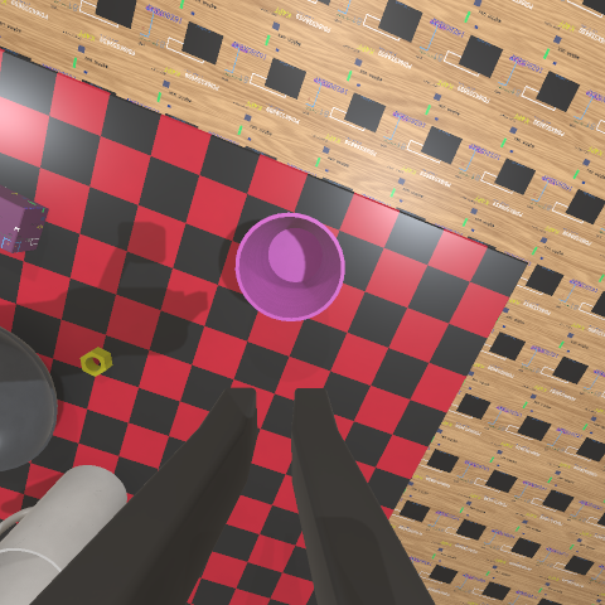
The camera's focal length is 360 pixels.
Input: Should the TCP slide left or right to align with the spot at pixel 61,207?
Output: Left.
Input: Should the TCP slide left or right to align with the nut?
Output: Left.
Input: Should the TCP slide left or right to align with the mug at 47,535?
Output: Left.
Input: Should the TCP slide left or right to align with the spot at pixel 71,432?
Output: Left.
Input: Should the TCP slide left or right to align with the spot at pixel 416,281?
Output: Right.
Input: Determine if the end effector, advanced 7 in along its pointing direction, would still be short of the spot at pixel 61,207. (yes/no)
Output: Yes.
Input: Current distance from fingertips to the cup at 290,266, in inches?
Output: 10.7 in.
